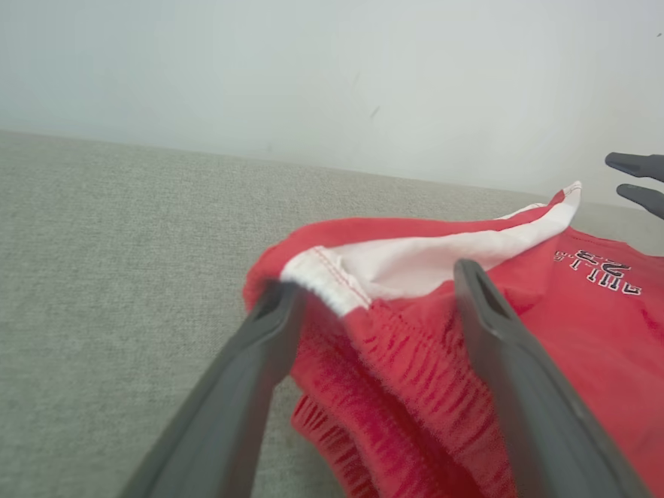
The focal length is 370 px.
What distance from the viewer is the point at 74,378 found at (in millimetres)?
130

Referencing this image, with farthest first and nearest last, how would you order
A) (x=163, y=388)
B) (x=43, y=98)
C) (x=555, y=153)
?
(x=555, y=153) > (x=43, y=98) > (x=163, y=388)

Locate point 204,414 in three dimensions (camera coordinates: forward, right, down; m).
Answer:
(0.065, -0.021, 0.028)

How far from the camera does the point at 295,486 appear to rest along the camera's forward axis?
4.68 inches

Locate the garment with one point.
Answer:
[601,333]

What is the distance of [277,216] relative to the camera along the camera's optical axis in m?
0.230

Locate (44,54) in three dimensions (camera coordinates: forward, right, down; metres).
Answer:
(0.357, -0.273, -0.185)

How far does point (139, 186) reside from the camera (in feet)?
0.741

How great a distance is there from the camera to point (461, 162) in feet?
1.744

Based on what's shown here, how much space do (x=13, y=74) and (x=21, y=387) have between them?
1.253ft

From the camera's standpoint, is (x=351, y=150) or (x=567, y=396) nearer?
(x=567, y=396)

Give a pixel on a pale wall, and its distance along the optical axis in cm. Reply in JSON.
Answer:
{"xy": [368, 62], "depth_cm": 41.5}

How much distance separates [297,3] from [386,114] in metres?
0.162

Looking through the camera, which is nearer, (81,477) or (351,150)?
(81,477)

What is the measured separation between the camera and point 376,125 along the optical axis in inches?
18.45

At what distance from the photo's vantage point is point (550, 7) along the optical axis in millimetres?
405

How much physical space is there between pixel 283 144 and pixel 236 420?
432 millimetres

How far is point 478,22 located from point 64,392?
49.1cm

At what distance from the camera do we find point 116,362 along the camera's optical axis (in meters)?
0.137
